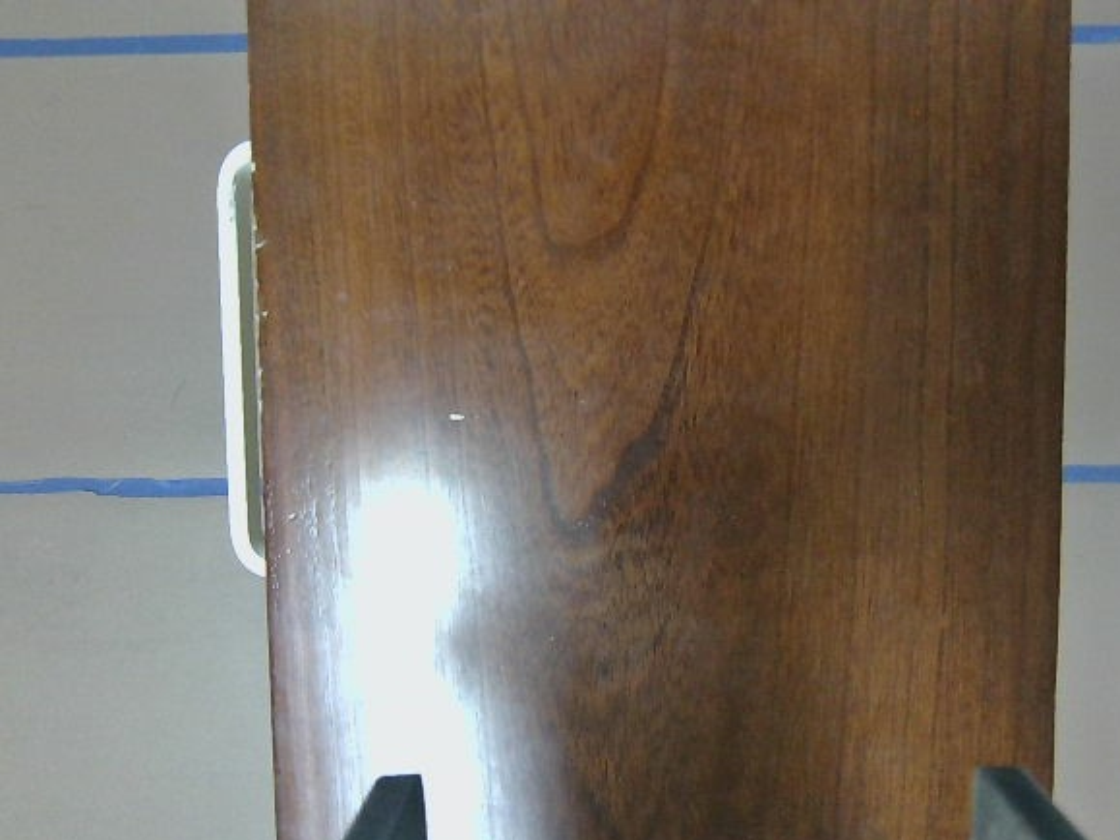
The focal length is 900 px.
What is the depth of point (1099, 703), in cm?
51.4
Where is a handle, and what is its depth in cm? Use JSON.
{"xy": [235, 194], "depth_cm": 35.1}
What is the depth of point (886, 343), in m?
0.286
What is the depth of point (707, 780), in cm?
29.6
